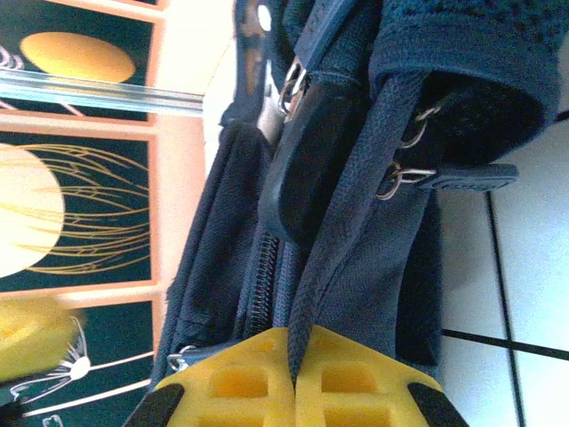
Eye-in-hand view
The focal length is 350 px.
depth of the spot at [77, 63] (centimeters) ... 65.4
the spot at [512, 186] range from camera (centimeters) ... 16.5
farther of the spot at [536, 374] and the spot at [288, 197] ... spot at [536, 374]
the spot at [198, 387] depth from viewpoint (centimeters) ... 6.3
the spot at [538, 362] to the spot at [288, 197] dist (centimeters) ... 15.1
